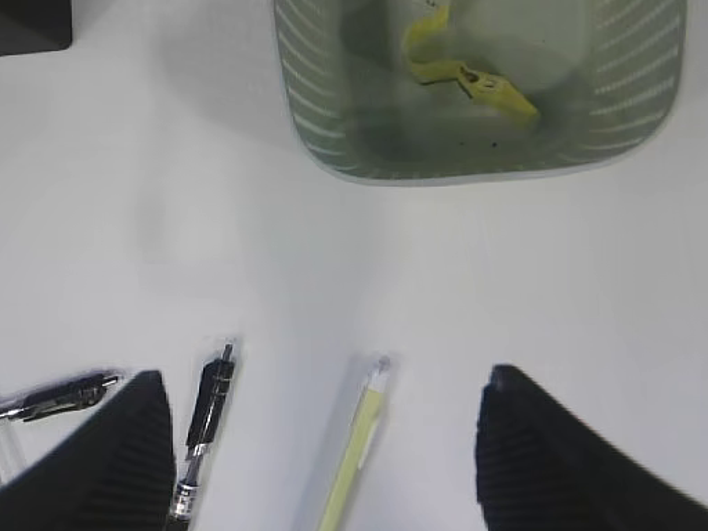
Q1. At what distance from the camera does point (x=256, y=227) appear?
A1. Approximately 0.361 meters.

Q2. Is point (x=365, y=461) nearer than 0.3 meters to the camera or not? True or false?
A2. False.

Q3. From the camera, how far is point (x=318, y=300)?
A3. Approximately 0.357 meters.

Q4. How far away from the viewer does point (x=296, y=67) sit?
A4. Approximately 0.294 meters.

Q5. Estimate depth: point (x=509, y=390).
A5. Approximately 0.106 meters.

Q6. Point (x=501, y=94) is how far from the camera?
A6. Approximately 0.321 meters.

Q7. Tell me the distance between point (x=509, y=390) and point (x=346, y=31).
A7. Approximately 0.287 meters.

